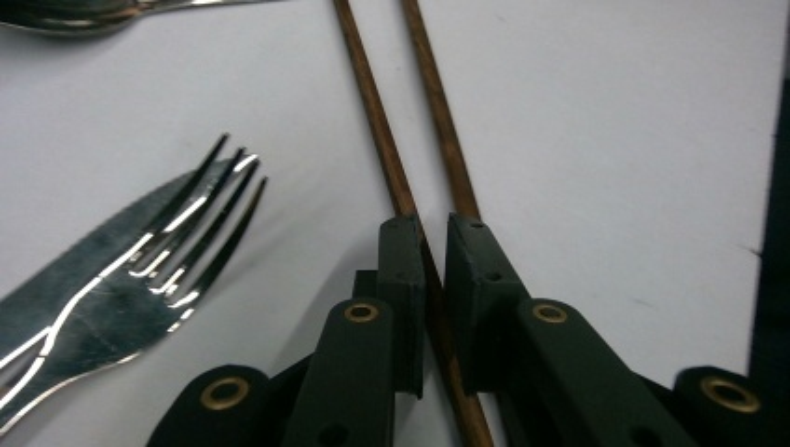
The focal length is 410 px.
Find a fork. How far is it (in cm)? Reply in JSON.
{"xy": [129, 308], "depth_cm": 10.0}
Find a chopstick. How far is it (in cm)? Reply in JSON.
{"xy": [468, 410], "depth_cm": 9.9}
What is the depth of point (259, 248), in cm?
11.3
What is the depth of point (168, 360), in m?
0.100
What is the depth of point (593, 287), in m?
0.118
